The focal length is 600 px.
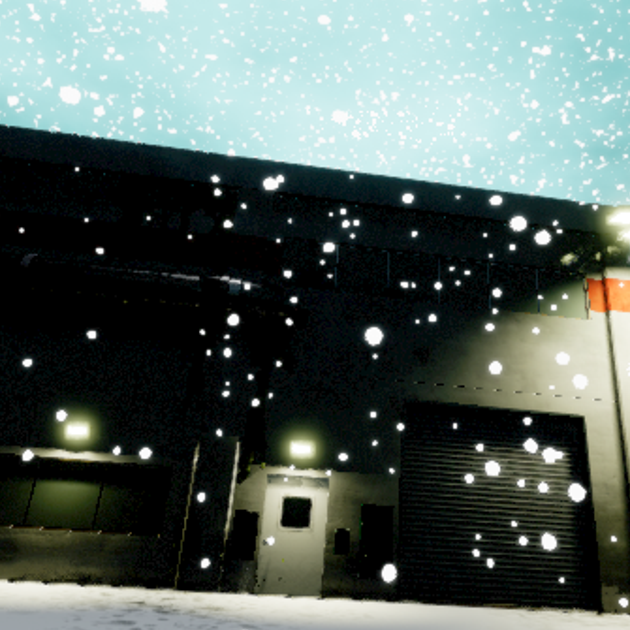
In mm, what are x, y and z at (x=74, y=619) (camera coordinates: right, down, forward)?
(-3508, 4408, 9907)

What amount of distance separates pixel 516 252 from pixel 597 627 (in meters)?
9.46

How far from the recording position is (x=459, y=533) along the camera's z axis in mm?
15595

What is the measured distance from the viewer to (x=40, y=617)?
32.4 ft

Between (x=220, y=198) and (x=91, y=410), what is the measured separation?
6.45 metres

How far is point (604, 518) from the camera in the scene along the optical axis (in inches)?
618

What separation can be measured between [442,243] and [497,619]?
9403 mm

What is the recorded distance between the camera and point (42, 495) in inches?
585

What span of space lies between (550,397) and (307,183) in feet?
29.5

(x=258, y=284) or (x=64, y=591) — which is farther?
(x=258, y=284)

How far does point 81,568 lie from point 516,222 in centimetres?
1281

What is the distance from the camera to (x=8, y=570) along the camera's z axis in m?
14.3

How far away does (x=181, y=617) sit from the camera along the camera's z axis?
10.6 meters

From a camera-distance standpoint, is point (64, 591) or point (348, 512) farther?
point (348, 512)

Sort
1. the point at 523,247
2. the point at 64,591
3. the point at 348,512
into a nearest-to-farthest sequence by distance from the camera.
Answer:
the point at 64,591, the point at 348,512, the point at 523,247

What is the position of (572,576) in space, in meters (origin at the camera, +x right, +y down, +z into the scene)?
(6.44, 6.34, 15.55)

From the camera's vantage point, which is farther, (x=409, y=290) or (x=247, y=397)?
(x=409, y=290)

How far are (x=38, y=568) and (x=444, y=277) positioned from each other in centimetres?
1205

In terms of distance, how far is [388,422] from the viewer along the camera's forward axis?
52.1ft

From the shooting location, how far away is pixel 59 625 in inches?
372

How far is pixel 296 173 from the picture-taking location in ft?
56.8

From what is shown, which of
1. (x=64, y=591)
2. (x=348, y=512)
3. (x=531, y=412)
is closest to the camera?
(x=64, y=591)

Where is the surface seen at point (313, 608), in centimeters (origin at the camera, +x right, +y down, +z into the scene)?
(4, 545, 1237)
